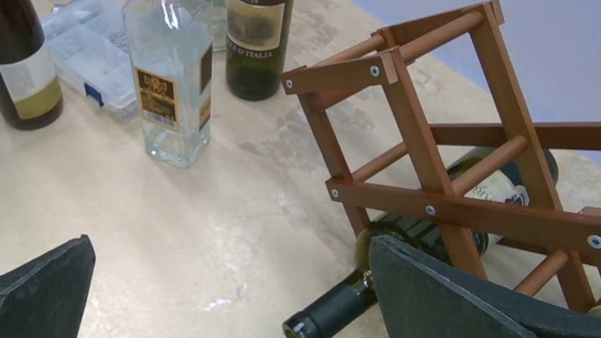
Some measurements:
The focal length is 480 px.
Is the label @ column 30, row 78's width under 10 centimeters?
yes

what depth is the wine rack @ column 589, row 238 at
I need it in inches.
Roughly 9.5 inches from the viewpoint.

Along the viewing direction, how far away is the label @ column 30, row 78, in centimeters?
Looks like 51.8 centimeters.

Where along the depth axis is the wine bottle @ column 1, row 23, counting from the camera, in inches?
18.3 inches, roughly.

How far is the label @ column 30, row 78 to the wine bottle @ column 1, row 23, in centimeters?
About 7.3 centimeters apart.

